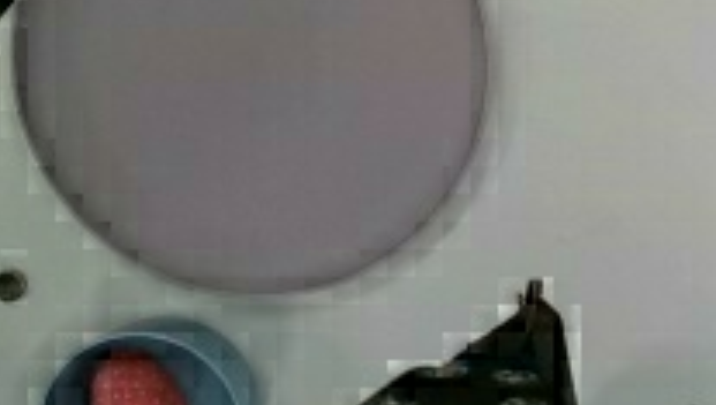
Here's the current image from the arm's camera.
Measure the straight-line distance from the surface at (340, 77) to the surface at (499, 181).
Answer: 90 millimeters
Say the depth of the surface at (340, 77).
Answer: 498 millimeters
Estimate the camera's range to the surface at (316, 309).
Answer: 512 millimeters
Kindly provide the distance between the surface at (316, 309) and the surface at (700, 389).
Answer: 191 millimeters
Please tell me the depth of the surface at (153, 15) as seen from the camera.
Answer: 495 millimeters
